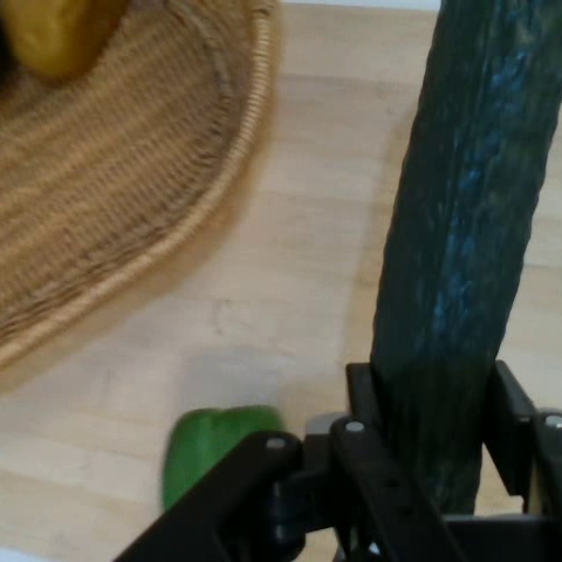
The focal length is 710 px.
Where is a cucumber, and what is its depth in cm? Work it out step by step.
Pixel: (498, 67)
Edge pixels: (390, 229), (523, 258)
Apparent size = sqrt((523 - 390)**2 + (258 - 229)**2) = 136 px
Real size ~ 3.1 cm
Distance = focal length * real size / apparent size = 710 * 3.1 / 136 = 16.2 cm
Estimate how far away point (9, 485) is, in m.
0.430
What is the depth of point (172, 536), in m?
0.106
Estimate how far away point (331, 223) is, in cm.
41.1
